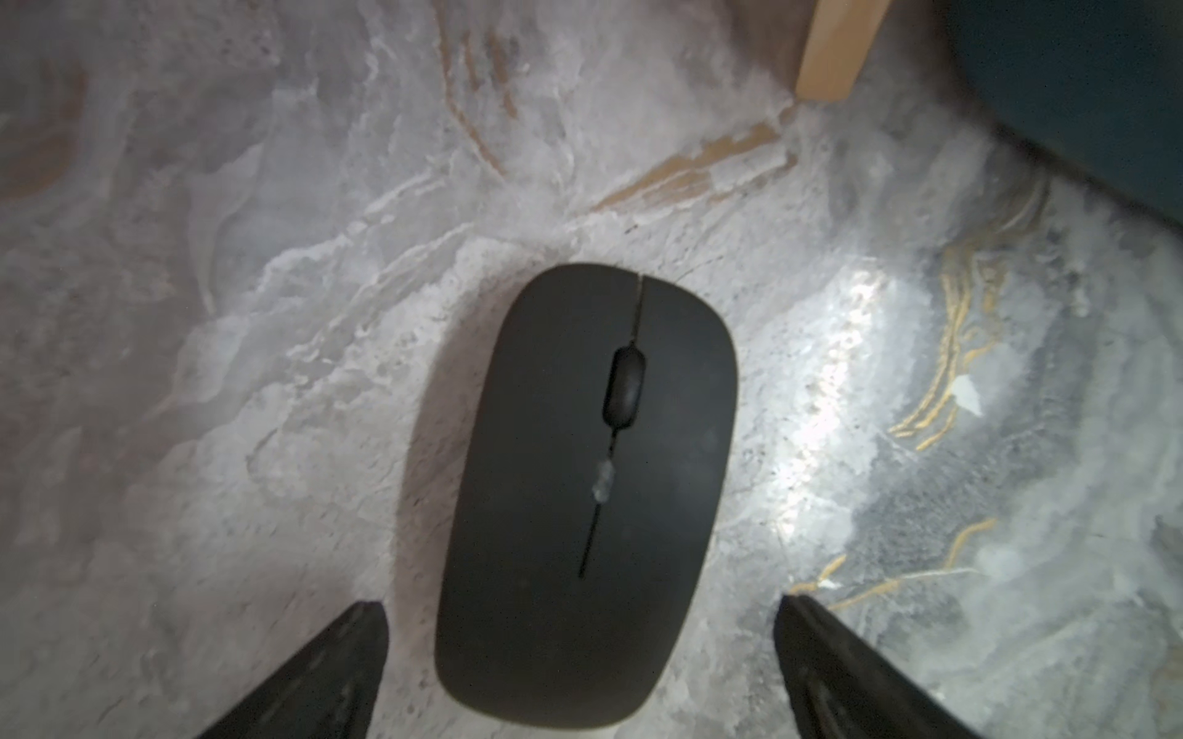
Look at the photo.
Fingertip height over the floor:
0.017m
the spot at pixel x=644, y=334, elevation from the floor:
0.016m
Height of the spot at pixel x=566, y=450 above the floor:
0.017m
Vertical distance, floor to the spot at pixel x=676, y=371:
0.016m
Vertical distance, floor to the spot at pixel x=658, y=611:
0.016m
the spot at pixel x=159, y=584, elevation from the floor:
0.000m
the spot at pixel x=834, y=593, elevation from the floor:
0.000m
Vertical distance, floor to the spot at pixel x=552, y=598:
0.016m
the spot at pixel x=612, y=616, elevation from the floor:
0.016m
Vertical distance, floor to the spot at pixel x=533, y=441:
0.017m
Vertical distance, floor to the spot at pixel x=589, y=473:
0.017m
